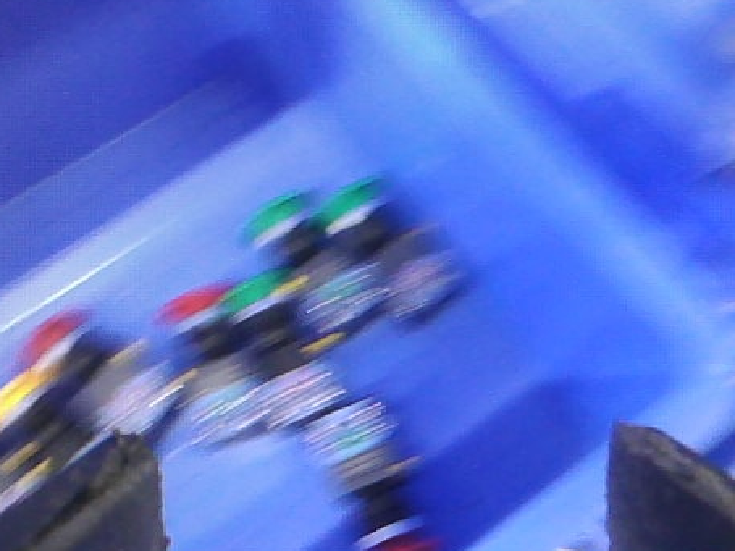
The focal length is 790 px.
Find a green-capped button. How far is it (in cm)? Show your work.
Location: (264, 285)
Opposite edges: (223, 306), (283, 275)
Span in the image = √((283 - 223)² + (306 - 275)²) = 68 px
Physical span ≈ 3.4 cm
Distance from the camera = focal length · physical span / span in the image = 790 · 3.4 / 68 = 39.5 cm
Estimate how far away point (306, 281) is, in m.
0.393
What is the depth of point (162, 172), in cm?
45.1
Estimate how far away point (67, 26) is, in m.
0.377
